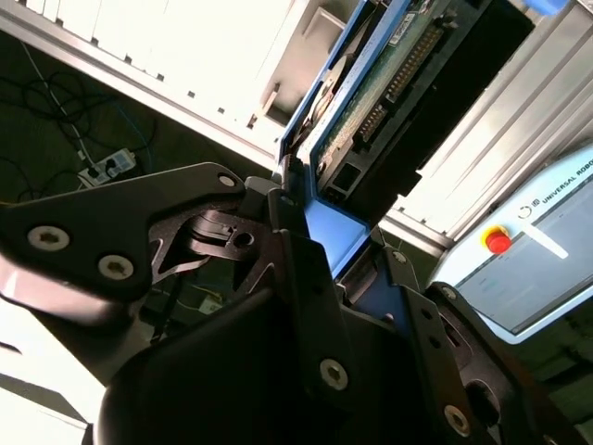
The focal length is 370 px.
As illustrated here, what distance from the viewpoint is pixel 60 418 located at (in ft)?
1.025

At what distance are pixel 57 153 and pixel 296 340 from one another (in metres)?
1.592

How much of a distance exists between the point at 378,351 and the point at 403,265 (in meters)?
0.047

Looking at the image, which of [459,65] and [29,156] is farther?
[29,156]

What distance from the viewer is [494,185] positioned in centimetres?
49.9

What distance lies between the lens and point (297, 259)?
9.0cm

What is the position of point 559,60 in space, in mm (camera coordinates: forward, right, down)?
(418, 304, -184)

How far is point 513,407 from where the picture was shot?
0.089 metres

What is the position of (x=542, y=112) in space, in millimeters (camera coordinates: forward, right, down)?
(448, 306, -133)

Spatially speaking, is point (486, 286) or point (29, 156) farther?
point (29, 156)

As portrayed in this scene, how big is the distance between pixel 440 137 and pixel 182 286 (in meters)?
1.597

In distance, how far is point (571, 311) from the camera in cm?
174.5

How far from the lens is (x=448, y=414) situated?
0.071m

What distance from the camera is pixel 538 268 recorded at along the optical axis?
525mm

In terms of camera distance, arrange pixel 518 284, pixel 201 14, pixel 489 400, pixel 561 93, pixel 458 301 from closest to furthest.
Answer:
pixel 489 400, pixel 458 301, pixel 201 14, pixel 561 93, pixel 518 284

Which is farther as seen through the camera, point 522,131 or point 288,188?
point 522,131

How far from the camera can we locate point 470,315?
0.376ft

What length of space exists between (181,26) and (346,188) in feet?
1.224

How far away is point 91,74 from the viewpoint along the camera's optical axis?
16.96 inches

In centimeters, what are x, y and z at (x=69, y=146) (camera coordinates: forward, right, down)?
(134.6, -83.9, -27.6)

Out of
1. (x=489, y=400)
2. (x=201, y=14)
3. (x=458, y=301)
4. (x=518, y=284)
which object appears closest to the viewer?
(x=489, y=400)

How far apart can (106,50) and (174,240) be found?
0.418 m
